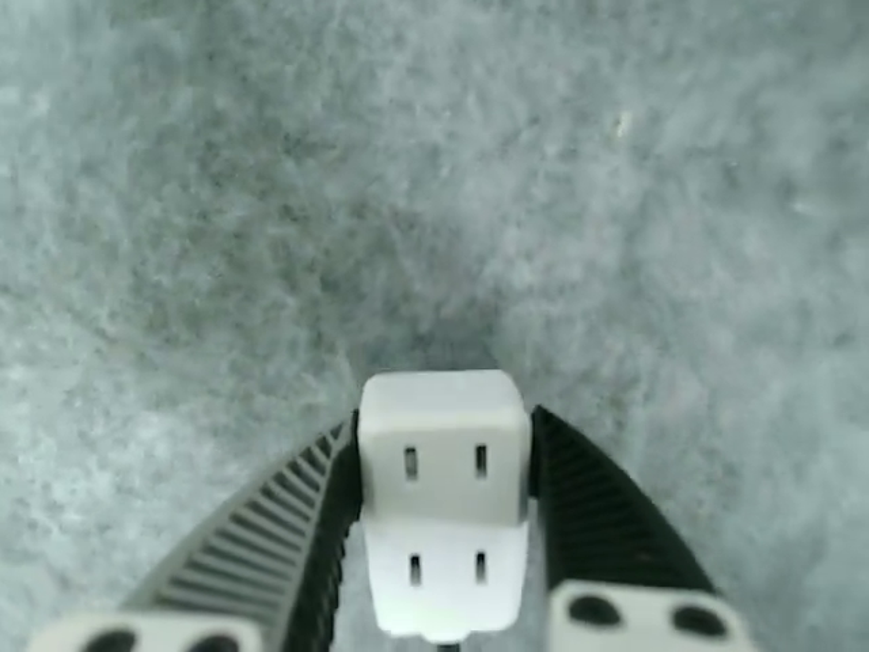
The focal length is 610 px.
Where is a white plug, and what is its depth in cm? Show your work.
Location: (444, 435)
Edge pixels: (362, 510), (525, 505)
Apparent size = √((525 − 362)² + (510 − 505)²) = 163 px
Physical size ≈ 3.0 cm
Depth = focal length × physical size ÷ apparent size = 610 × 3.0 ÷ 163 = 11.2 cm
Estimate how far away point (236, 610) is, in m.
0.077
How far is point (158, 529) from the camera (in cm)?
15.5
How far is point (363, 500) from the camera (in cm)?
11.6
